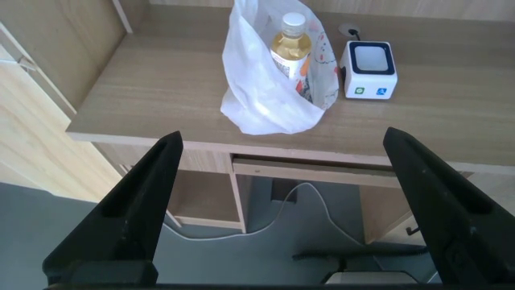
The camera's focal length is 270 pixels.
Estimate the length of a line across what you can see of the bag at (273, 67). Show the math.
Actual size ≈ 22.1 cm
Opposite edges: (224, 67), (336, 67)
Apparent size = 336 - 224 = 112 px
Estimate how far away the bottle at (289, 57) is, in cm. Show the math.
Actual size ≈ 6.1 cm
Opposite edges: (272, 57), (309, 57)
Apparent size = 309 - 272 = 37 px
Depth = focal length × actual size / apparent size = 270 × 6.1 / 37 = 44.5 cm
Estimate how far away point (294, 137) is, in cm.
49.4
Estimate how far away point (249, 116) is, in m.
0.459
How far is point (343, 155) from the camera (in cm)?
47.6
